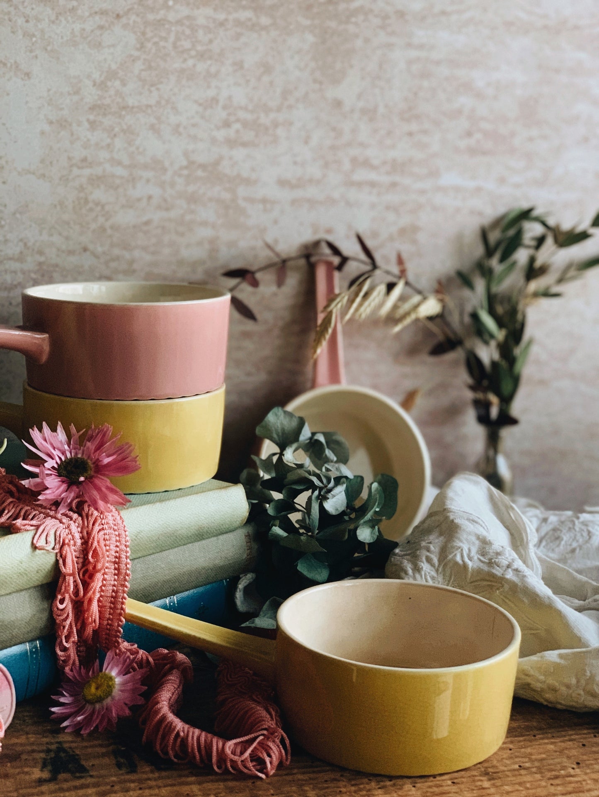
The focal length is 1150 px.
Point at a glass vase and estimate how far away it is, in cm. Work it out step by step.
Position in the image: (495, 461)
Edge pixels: (490, 426), (501, 492)
Size in the image = sqrt((501 - 490)^2 + (492 - 426)^2) = 67 px
Physical size ≈ 6.3 cm
Depth = focal length * physical size / size in the image = 1150 * 6.3 / 67 = 108.1 cm
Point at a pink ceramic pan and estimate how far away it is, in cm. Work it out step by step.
Position in the image: (365, 423)
Edge pixels: (317, 263), (415, 521)
Size in the image = sqrt((415 - 317)^2 + (521 - 263)^2) = 276 px
Physical size ≈ 24.0 cm
Depth = focal length * physical size / size in the image = 1150 * 24.0 / 276 = 100.0 cm
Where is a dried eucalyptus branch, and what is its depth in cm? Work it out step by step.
Position in the image: (356, 290)
Edge pixels: (224, 272), (442, 303)
Size in the image = sqrt((442 - 224)^2 + (303 - 272)^2) = 220 px
Physical size ≈ 19.1 cm
Depth = focal length * physical size / size in the image = 1150 * 19.1 / 220 = 99.8 cm
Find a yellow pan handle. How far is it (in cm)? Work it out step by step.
Position in the image: (206, 636)
Edge pixels: (125, 607), (273, 661)
Size in the image = sqrt((273 - 125)^2 + (661 - 607)^2) = 158 px
Physical size ≈ 9.4 cm
Depth = focal length * physical size / size in the image = 1150 * 9.4 / 158 = 68.4 cm
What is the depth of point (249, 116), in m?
0.956
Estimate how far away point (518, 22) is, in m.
1.034
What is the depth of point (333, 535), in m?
0.760
